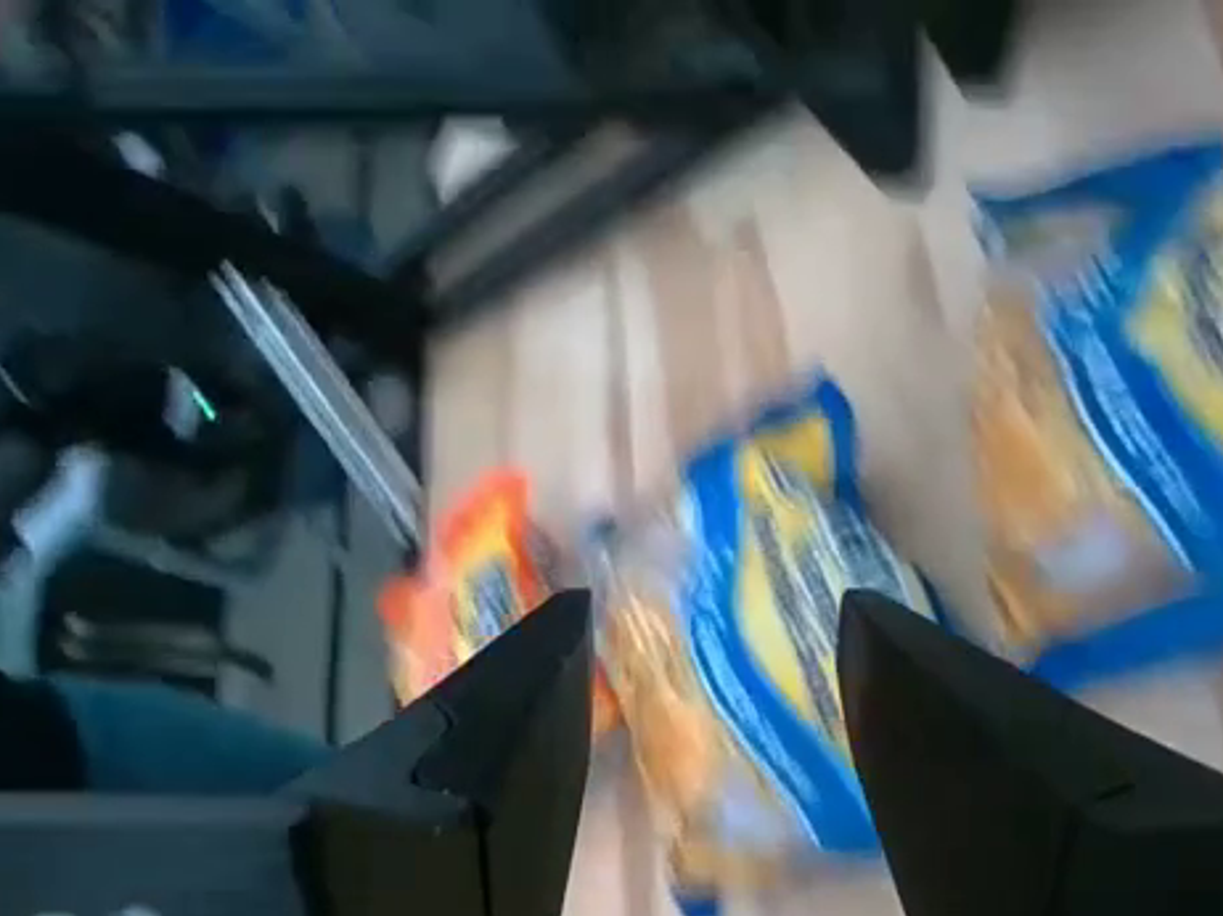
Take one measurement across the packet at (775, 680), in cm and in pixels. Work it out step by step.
Actual size ≈ 11.7 cm
Endpoints: (684, 469), (850, 853)
Size in the image = √((850 - 684)² + (853 - 469)²) = 418 px
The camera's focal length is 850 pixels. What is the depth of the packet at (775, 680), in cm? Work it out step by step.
Distance = focal length × actual size / size in the image = 850 × 11.7 / 418 = 23.8 cm
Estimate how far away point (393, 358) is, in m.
0.464
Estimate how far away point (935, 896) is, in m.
0.081
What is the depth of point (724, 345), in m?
0.313
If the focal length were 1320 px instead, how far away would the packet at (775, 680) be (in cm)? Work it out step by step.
Distance = focal length × actual size / size in the image = 1320 × 11.7 / 418 = 36.9 cm
